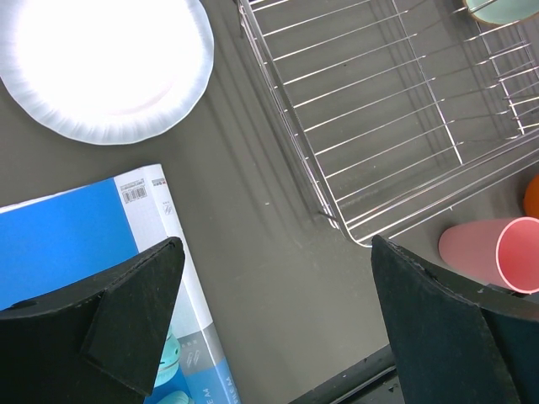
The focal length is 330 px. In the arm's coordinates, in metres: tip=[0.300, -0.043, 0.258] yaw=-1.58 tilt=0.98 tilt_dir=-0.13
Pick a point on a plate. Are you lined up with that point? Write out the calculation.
Plate: pixel (105, 68)
Going straight down, the gripper lands at: (242, 239)
Gap right in the picture: about -0.151 m
Gap up in the picture: about 0.183 m
Picture right, in the arm's axes = (cos(yaw), sin(yaw)) = (cos(-1.58), sin(-1.58)) = (-0.009, -1.000)
Picture up, in the arm's axes = (-sin(yaw), cos(yaw)) = (1.000, -0.009)
Move = gap right * picture right + gap up * picture up = -0.151 * (-0.009, -1.000) + 0.183 * (1.000, -0.009) = (0.184, 0.149) m
Target = tip + move = (0.300, -0.043) + (0.184, 0.149) = (0.484, 0.106) m
Length of the move = sqrt(0.184^2 + 0.149^2) = 0.237 m
Lined up (within 0.02 m)? 0.237 >= 0.02, so no
